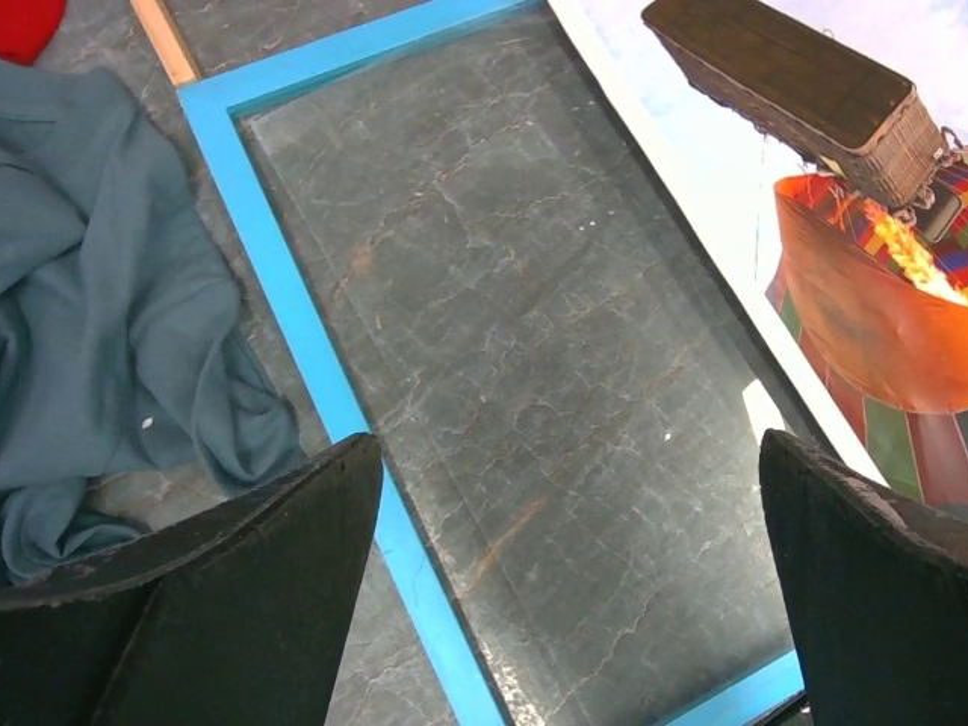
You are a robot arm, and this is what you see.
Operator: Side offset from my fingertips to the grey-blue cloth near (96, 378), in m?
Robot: 0.227 to the left
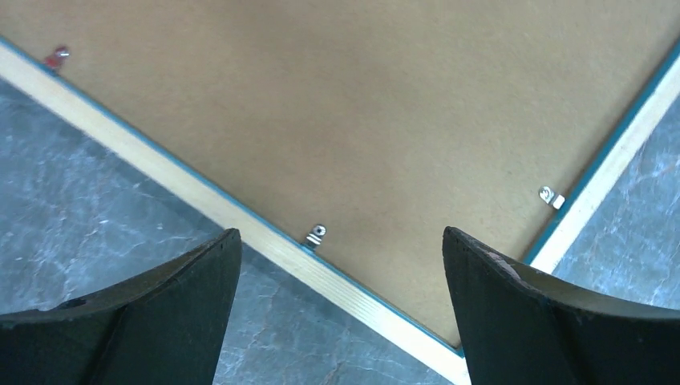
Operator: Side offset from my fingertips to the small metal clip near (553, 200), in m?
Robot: 0.132 to the right
